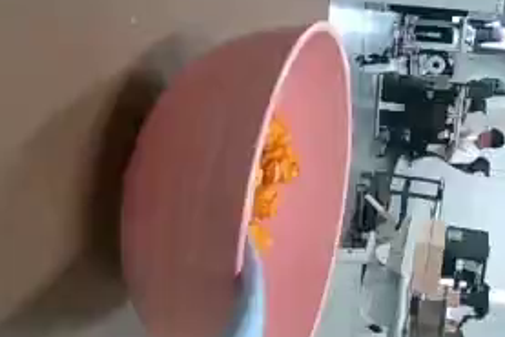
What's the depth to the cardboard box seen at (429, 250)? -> Looks like 250.4 cm.
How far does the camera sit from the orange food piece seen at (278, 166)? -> Looks like 28.9 cm.
